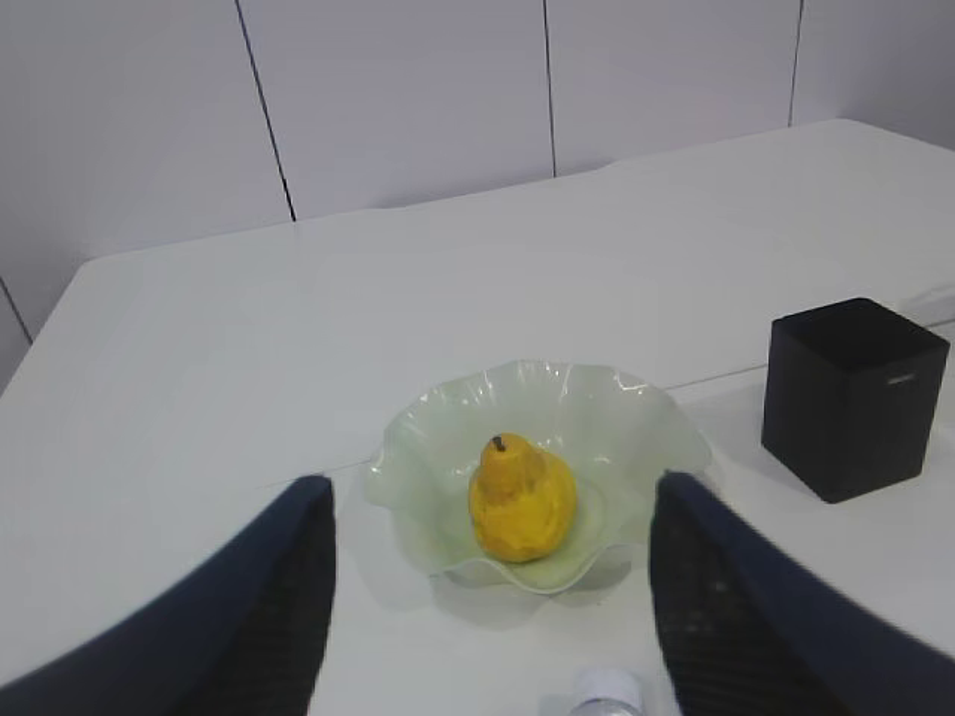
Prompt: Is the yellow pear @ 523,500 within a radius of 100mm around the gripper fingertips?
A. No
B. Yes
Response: A

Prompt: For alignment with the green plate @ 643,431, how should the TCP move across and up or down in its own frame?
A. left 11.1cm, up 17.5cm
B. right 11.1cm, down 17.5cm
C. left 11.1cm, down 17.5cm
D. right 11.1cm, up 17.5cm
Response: B

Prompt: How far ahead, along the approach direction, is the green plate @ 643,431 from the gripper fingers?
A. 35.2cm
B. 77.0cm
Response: A

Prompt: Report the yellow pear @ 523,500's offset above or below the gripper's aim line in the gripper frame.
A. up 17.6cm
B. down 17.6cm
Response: B

